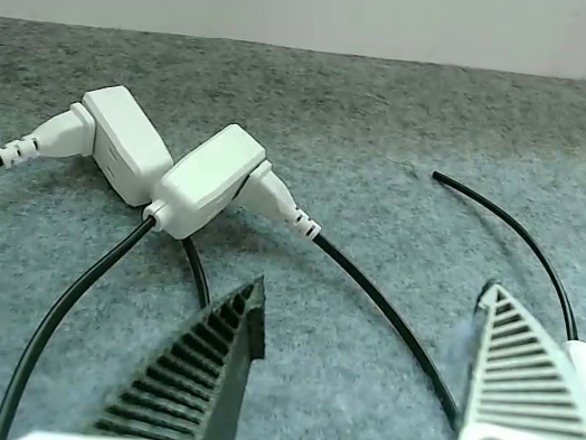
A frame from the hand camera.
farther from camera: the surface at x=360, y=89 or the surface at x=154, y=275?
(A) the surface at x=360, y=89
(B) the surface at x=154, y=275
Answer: A
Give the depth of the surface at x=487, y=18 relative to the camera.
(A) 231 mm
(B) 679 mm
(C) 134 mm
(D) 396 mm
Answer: D
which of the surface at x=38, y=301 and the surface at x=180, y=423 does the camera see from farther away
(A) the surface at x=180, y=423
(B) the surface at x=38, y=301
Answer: B
